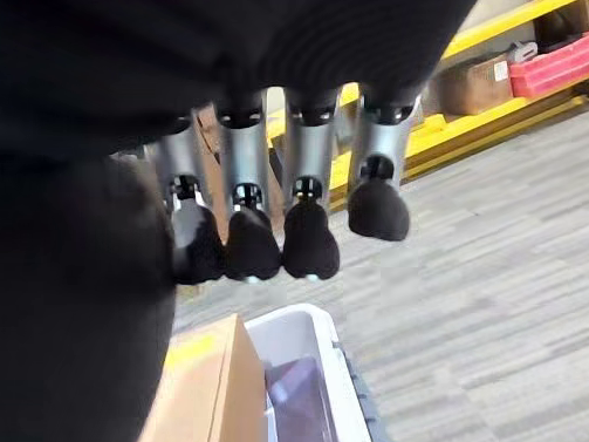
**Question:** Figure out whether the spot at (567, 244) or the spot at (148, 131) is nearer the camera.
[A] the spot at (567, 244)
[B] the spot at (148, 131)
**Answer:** B

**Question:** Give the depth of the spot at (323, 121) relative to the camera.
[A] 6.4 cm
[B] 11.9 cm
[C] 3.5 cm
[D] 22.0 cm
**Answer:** B

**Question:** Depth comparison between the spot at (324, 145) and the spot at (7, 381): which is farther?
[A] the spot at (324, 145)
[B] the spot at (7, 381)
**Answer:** A

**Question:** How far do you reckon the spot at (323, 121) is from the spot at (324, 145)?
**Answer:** 0.9 cm

